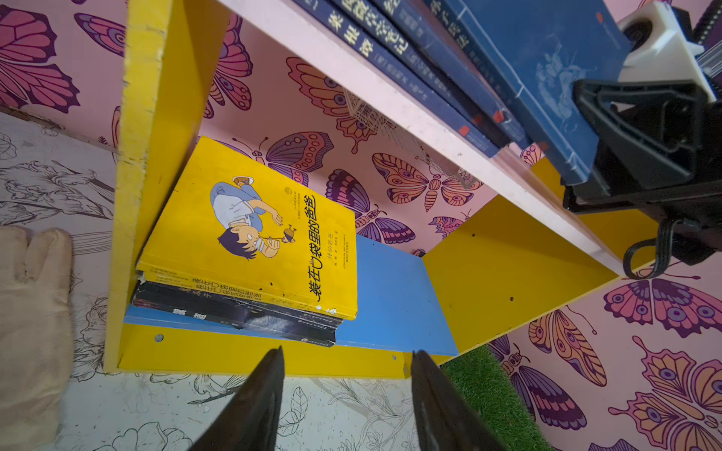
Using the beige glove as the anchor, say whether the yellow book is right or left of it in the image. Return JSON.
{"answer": "right"}

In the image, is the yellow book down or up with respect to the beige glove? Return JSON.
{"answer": "up"}

